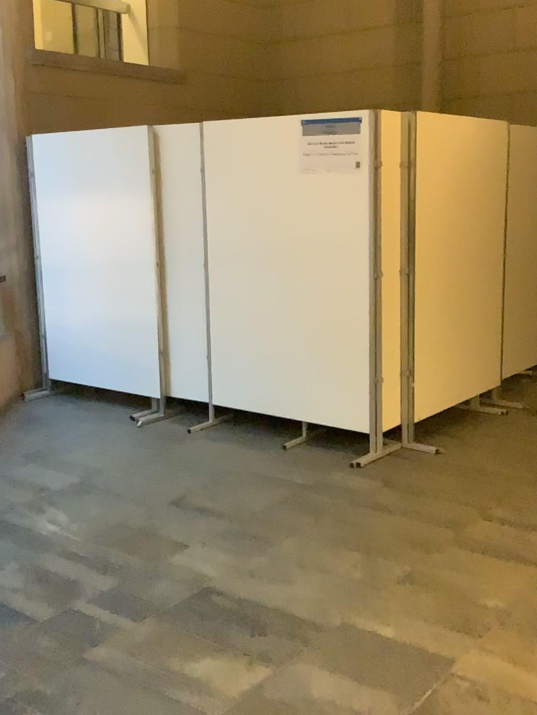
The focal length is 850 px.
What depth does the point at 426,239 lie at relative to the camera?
4808mm

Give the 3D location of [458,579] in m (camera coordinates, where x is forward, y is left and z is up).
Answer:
(3.31, -0.73, -0.86)

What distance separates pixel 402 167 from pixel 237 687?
2.93 m

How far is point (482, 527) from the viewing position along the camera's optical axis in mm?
3784

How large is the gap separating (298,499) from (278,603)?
1.08 meters

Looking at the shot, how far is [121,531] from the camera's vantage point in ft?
12.8

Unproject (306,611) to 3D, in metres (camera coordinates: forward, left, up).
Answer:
(3.11, -0.14, -0.91)

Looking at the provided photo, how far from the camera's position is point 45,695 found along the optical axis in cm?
267

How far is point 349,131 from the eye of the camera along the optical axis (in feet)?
15.0

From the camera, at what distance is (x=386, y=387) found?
4.79m

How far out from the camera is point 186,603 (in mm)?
3210

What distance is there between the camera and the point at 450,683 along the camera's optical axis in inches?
104

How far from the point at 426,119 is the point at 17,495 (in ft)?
9.64

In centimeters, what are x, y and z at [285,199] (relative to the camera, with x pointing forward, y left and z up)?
(488, -10, 92)

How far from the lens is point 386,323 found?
4688mm
